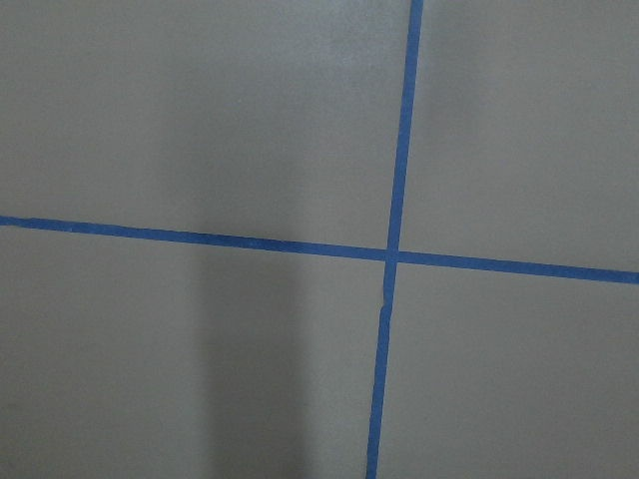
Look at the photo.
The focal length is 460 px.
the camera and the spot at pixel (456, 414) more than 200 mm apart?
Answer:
yep
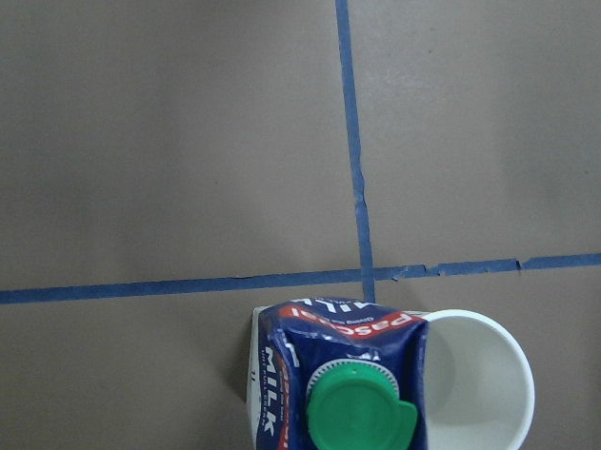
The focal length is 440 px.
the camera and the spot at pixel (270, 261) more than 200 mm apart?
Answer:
yep
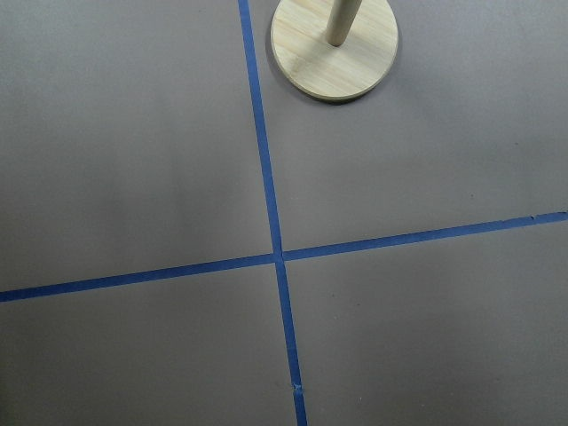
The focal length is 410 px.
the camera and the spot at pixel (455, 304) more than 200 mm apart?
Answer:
yep
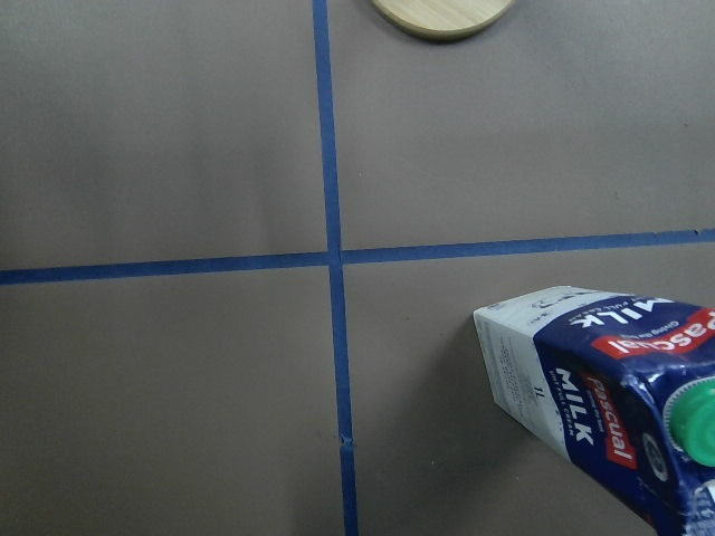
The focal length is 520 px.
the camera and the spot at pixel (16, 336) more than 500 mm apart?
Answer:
nope
